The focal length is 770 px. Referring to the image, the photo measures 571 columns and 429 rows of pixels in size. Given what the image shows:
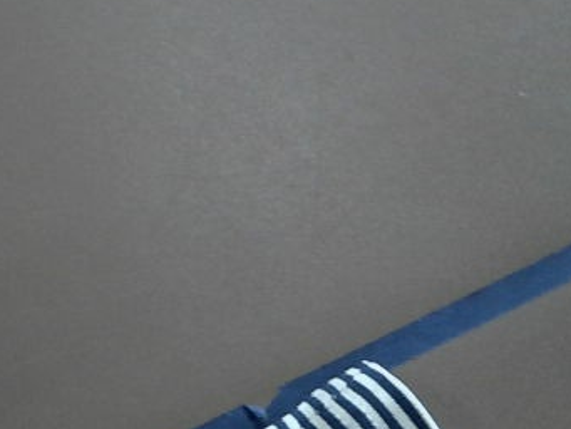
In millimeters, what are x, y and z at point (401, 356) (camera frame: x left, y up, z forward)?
(-34, -42, 230)

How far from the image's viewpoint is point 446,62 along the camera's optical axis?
282 millimetres

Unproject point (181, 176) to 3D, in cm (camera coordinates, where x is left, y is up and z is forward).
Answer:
(3.5, 1.3, 26.1)

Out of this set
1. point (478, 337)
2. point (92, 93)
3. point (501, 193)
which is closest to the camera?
point (478, 337)

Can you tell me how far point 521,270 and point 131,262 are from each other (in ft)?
0.397

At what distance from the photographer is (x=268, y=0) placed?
29.7 centimetres

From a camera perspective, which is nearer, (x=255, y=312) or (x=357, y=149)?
(x=255, y=312)

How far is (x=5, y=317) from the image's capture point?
23.6 centimetres

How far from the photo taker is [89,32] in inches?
11.46

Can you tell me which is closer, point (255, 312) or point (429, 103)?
point (255, 312)

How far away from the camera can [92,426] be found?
0.220 meters

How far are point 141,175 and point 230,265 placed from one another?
4.6cm

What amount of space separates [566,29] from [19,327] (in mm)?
213

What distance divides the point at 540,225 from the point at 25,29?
19.7cm

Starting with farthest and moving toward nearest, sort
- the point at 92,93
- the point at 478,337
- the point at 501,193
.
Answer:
the point at 92,93
the point at 501,193
the point at 478,337

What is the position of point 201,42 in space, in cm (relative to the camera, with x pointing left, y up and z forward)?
(3.1, 6.3, 28.8)

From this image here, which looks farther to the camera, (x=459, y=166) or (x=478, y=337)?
(x=459, y=166)

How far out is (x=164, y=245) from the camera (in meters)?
0.248

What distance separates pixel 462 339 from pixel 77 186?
134mm

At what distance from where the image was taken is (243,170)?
0.860ft

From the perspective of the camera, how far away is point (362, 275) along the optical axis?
0.243 metres

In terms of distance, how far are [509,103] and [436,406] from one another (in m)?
0.109

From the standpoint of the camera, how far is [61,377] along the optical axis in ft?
0.744
